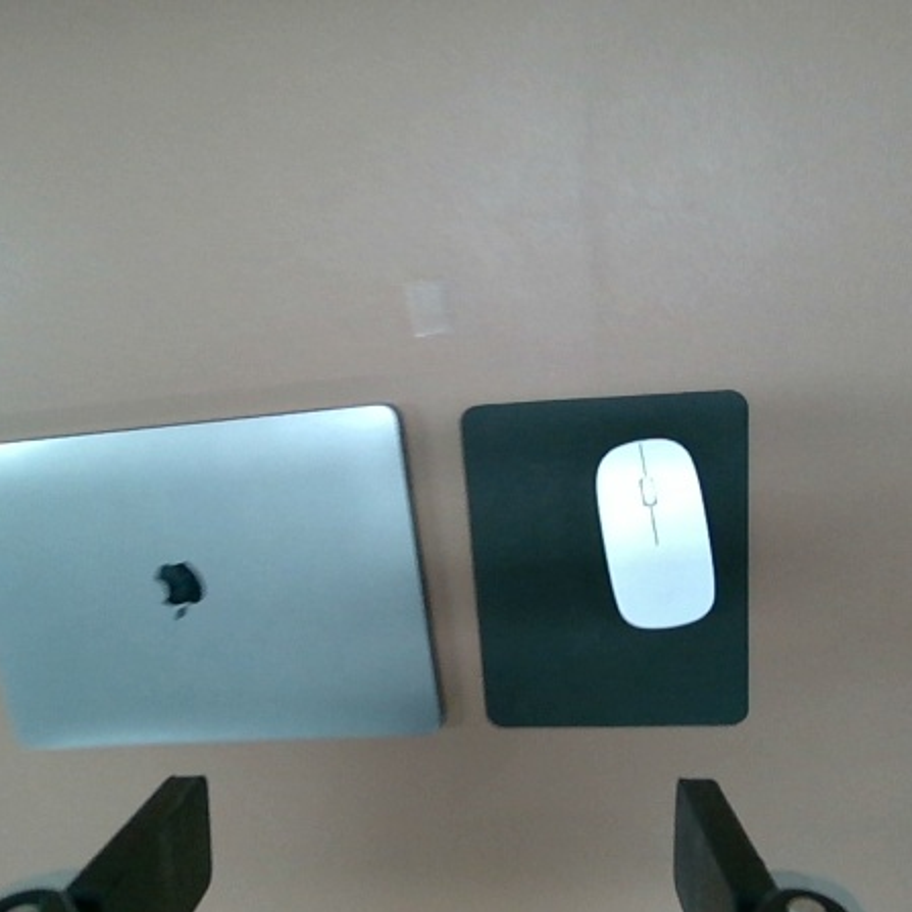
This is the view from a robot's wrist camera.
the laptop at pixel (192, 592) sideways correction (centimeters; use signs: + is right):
-18.1
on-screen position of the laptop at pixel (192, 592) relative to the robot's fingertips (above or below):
above
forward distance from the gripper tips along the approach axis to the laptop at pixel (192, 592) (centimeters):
33.4
